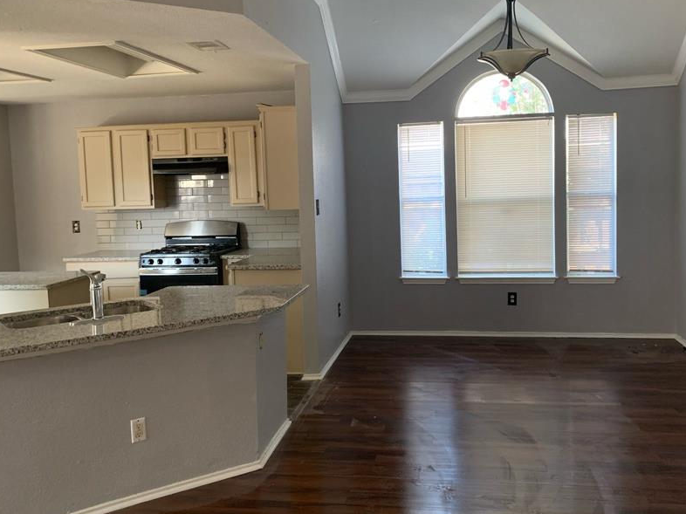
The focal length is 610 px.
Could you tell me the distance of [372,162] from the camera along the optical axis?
602 cm

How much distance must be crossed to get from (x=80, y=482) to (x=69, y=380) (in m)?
0.47

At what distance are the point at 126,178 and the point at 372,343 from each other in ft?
9.08

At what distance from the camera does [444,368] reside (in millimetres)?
4979

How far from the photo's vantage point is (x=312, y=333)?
4724 millimetres

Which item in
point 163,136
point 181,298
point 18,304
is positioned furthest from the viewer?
point 163,136

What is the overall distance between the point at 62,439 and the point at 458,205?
417 cm

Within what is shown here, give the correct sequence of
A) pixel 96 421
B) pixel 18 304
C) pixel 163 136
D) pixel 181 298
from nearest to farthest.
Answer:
pixel 96 421 → pixel 181 298 → pixel 18 304 → pixel 163 136

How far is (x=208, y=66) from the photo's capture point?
4.51 meters

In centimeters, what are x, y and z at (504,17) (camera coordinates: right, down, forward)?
(147, -217, 547)

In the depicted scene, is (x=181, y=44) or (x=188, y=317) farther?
(x=181, y=44)

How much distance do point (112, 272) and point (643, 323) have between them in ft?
16.2

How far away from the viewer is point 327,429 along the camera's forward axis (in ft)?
12.4

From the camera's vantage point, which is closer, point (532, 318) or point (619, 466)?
point (619, 466)

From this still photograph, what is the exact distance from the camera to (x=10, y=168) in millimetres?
6187

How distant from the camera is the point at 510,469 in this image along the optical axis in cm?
318

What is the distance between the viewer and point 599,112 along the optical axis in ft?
18.3

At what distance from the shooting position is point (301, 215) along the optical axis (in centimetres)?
464

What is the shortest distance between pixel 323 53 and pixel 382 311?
2.59 meters

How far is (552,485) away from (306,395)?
190 cm

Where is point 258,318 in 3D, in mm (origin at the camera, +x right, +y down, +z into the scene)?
(-436, 321, 3193)

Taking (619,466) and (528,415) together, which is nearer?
(619,466)

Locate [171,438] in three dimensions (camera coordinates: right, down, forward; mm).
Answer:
(-840, 889, 3038)
